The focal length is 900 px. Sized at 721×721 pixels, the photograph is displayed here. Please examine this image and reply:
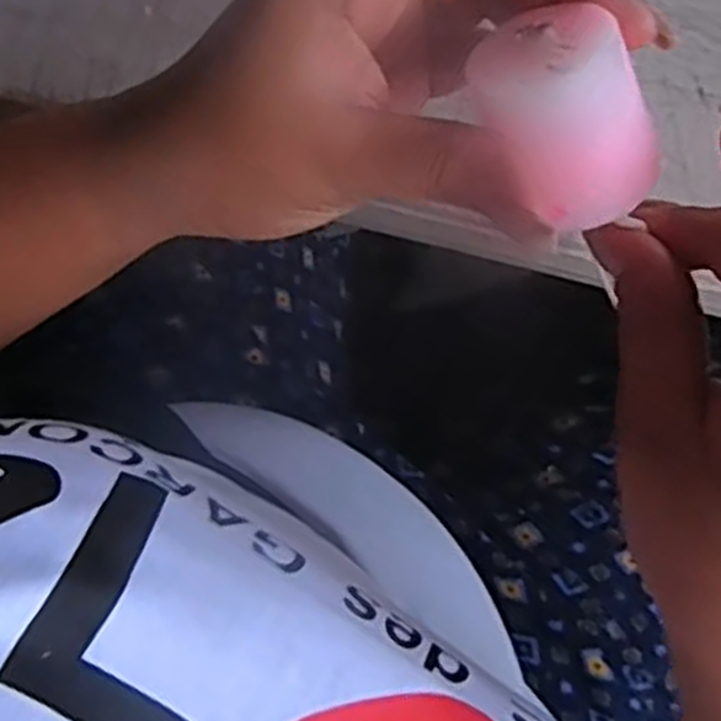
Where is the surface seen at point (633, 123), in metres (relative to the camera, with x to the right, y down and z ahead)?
(0.061, -0.054, 0.204)

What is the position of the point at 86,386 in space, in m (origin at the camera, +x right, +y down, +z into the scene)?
(-0.133, 0.012, 0.432)

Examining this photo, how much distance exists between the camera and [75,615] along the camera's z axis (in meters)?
0.197

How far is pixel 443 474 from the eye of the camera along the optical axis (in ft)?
1.554

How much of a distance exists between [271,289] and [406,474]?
4.83 inches

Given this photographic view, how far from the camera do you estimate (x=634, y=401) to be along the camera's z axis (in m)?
0.230

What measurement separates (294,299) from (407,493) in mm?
127

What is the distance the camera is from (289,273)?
49.5 centimetres

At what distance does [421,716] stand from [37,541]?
97 mm

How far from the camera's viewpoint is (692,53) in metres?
0.333

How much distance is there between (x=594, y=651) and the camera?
1.390ft

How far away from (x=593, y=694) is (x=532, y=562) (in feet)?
0.189

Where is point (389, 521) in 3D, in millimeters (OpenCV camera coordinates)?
(11, 67, 403)

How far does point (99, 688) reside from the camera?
196mm

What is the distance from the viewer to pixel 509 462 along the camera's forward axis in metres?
0.466

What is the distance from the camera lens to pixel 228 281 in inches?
18.27
